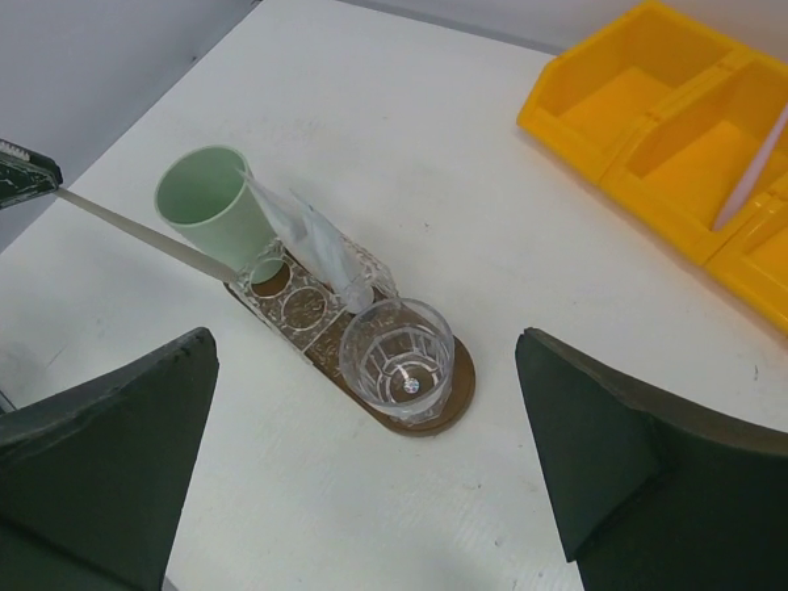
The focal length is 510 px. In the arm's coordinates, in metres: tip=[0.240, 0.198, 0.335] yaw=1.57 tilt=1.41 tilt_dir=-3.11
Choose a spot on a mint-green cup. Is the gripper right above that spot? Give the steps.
Mint-green cup: pixel (205, 200)
Where the gripper would land: (453, 493)
Gap right in the image ≈ -0.210 m
Gap up in the image ≈ 0.255 m
Image right, in the arm's axes = (cos(yaw), sin(yaw)) = (cos(1.57), sin(1.57)) = (0.001, 1.000)
Image up, in the arm's axes = (-sin(yaw), cos(yaw)) = (-1.000, 0.001)
Move = gap right × image right + gap up × image up = -0.210 × (0.001, 1.000) + 0.255 × (-1.000, 0.001) = (-0.255, -0.210) m
New position = tip + move = (0.240, 0.198) + (-0.255, -0.210) = (-0.015, -0.012) m
Distance to move = √((-0.255)² + (-0.210)²) = 0.330 m
Lined up (within 0.02 m)? 0.330 ≥ 0.02, so no
